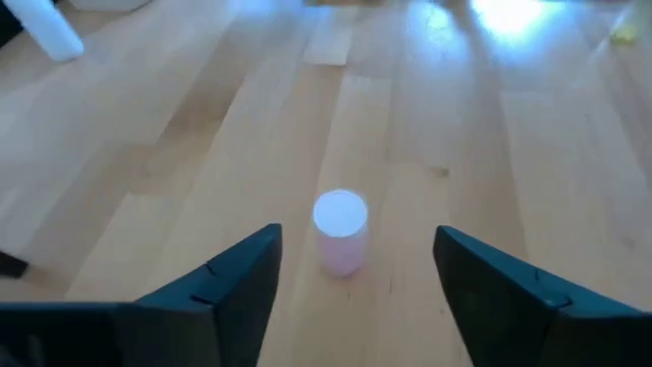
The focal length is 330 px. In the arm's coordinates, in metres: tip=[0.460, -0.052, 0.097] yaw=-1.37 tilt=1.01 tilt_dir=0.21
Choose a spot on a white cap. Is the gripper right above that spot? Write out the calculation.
White cap: at (339, 233)
Where the gripper would land: (349, 326)
Offset right in the picture ≈ -0.006 m
Offset up in the picture ≈ 0.026 m
Picture right, in the arm's axes = (cos(yaw), sin(yaw)) = (cos(-1.37), sin(-1.37)) = (0.199, -0.980)
Picture up, in the arm's axes = (-sin(yaw), cos(yaw)) = (0.980, 0.199)
Move = offset right × picture right + offset up × picture up = -0.006 × (0.199, -0.980) + 0.026 × (0.980, 0.199) = (0.024, 0.011) m
New position = tip + move = (0.460, -0.052) + (0.024, 0.011) = (0.484, -0.041) m
Distance to move = √(0.024² + 0.011²) = 0.026 m
Lined up (within 0.02 m)? 0.026 ≥ 0.02, so no
